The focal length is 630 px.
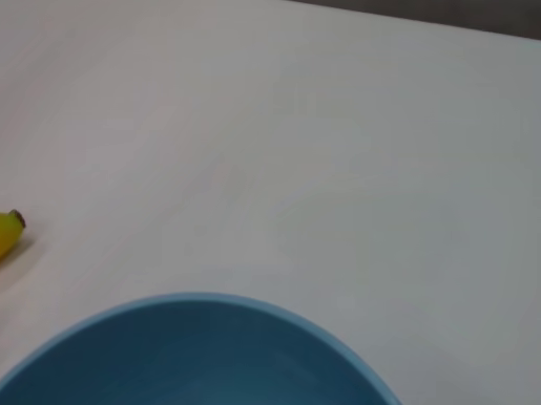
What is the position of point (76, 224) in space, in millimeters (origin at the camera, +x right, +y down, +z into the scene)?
(-112, 12, 369)

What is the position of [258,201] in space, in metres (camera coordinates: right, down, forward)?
(-0.007, 0.000, 0.363)

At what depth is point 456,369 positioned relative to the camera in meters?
0.281

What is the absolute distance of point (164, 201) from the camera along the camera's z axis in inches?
14.64

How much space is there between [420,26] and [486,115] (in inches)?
4.14

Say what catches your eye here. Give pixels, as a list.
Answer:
- bowl (185, 383)

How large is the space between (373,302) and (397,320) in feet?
0.048

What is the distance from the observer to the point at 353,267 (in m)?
0.325

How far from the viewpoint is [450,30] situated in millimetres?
446

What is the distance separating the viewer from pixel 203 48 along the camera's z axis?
0.471m

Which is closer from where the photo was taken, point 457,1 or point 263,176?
point 263,176

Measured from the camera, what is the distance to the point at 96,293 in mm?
333

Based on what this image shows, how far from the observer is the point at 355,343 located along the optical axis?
0.295m

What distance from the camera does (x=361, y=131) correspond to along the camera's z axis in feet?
1.282

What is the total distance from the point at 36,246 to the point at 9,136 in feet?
0.349

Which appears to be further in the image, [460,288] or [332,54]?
[332,54]

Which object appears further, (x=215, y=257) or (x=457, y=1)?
(x=457, y=1)

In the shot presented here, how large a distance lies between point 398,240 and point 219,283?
9.6cm
